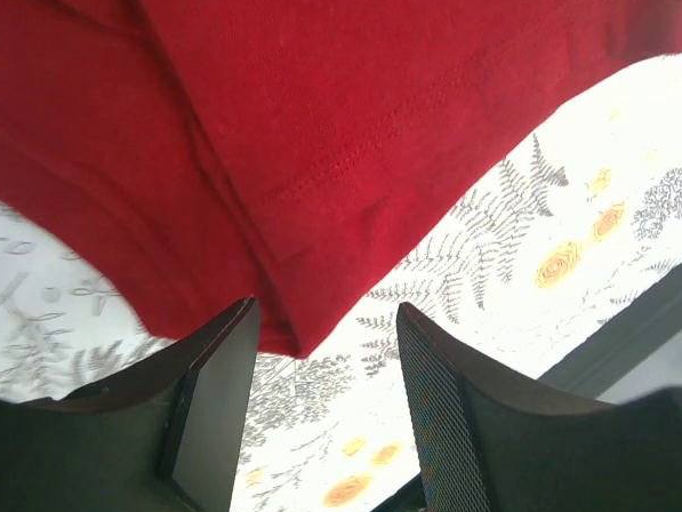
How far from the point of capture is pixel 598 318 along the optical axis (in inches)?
13.69

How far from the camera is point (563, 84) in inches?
7.31

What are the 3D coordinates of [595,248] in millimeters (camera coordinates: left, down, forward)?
(-164, -5, 291)

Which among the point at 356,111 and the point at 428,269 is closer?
the point at 356,111

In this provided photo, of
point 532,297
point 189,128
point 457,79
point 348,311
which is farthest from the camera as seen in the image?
point 532,297

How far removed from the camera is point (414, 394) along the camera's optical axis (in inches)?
4.61

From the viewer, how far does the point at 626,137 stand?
0.243 metres

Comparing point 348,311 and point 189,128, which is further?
point 348,311

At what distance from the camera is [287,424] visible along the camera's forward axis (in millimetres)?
253

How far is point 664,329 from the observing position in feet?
1.378

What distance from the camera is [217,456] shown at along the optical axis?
0.099 metres

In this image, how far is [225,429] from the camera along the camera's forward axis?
0.351 ft

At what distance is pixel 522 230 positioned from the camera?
248 mm

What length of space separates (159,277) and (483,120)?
0.453ft

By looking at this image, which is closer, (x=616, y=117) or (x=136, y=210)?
(x=136, y=210)

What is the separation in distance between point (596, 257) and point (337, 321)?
0.638ft

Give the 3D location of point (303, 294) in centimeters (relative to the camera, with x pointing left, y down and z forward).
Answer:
(1.6, 1.6, 18.5)

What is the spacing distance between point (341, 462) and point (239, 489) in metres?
0.070

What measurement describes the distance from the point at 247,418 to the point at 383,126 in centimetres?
16.6

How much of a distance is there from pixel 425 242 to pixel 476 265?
45mm

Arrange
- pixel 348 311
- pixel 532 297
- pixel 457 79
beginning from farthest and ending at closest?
pixel 532 297
pixel 348 311
pixel 457 79

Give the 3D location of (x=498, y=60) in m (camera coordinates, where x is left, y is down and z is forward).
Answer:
(-0.058, -0.072, 0.166)

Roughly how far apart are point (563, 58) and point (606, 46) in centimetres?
2.2
